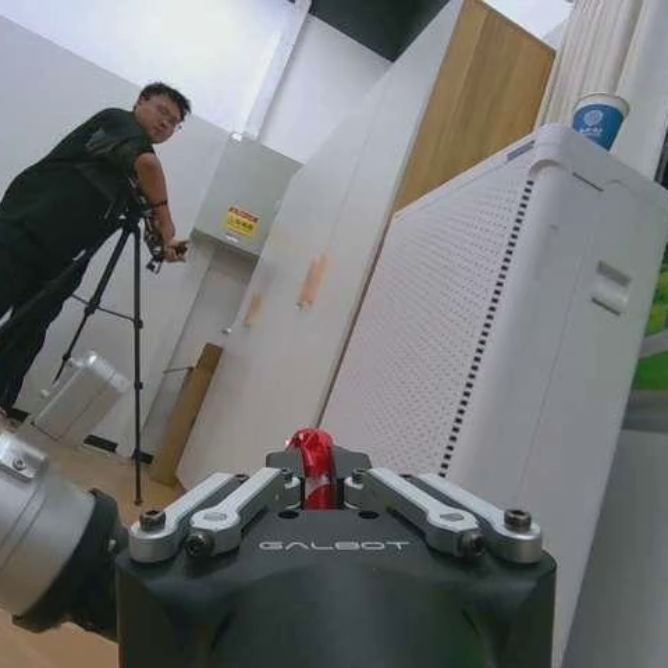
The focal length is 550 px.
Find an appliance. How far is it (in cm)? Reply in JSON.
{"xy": [504, 308], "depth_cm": 81.5}
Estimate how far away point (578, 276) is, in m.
0.849
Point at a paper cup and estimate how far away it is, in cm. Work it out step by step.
Position in the image: (600, 120)
Edge pixels: (576, 105), (620, 127)
Apparent span = √((620 - 576)² + (127 - 105)²) = 49 px
True span ≈ 8.2 cm
Depth = focal length × true span / apparent span = 550 × 8.2 / 49 = 92.0 cm
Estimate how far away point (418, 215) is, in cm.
122.0
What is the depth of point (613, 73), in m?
1.342
